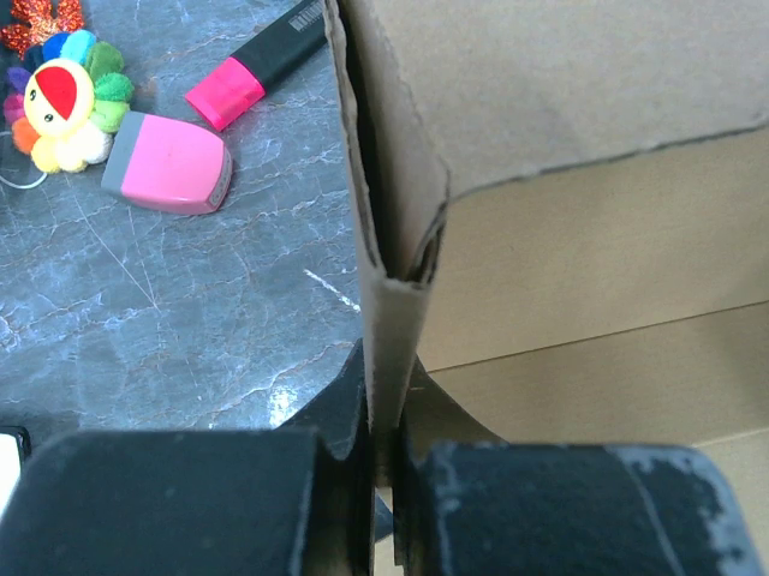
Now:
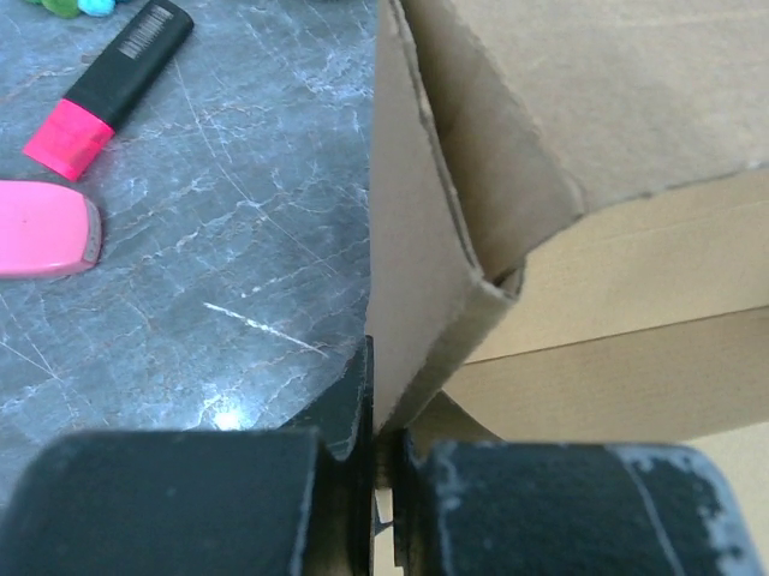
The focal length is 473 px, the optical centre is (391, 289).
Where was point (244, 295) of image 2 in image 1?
[345, 271]
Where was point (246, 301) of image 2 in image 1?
[345, 277]
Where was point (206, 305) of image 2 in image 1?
[306, 272]
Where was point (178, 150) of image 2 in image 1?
[316, 121]
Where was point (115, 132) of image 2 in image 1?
[266, 95]
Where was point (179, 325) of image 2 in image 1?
[276, 285]
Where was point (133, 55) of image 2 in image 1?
[299, 28]
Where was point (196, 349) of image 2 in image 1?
[286, 313]
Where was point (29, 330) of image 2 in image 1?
[145, 257]
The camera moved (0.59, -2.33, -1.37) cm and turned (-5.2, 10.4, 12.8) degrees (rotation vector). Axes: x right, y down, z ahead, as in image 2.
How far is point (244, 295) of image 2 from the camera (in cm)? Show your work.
Same point in image 1: (345, 271)
Lens distortion: small
With the camera's turn undone = (345, 271) rotated by (5.2, -10.4, -12.8) degrees = (248, 248)
Shift in y = 248 - 295 = -47 px
Pixels from centre = 248 - 289 = -41 px
Depth = (focal length * move down - pixels from centre * move ahead) / shift = (473 * (-2.33) - (-41) * (-1.37)) / (-47) = (-1102.09 - 56.17) / (-47) = -1158.26 / (-47) = 24.6 cm
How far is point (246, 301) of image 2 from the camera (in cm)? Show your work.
Same point in image 1: (345, 277)
Lens distortion: small
With the camera's turn undone = (345, 277) rotated by (5.2, -10.4, -12.8) degrees = (249, 254)
Shift in y = 254 - 301 = -47 px
Pixels from centre = 254 - 289 = -35 px
Depth = (focal length * move down - pixels from centre * move ahead) / shift = (473 * (-2.33) - (-35) * (-1.37)) / (-47) = (-1102.09 - 47.95) / (-47) = -1150.04 / (-47) = 24.5 cm
